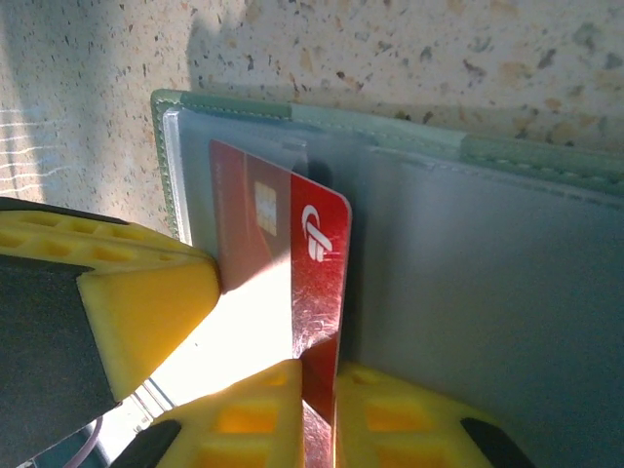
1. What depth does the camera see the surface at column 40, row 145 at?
0.261 m
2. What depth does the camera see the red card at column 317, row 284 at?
0.084 m
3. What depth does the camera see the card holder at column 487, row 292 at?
0.065 m
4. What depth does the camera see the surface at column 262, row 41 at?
0.092 m
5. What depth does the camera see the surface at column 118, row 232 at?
0.116 m
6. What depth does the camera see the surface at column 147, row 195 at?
0.164 m
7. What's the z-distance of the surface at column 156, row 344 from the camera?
0.098 m
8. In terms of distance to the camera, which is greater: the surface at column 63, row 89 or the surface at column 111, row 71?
The surface at column 63, row 89
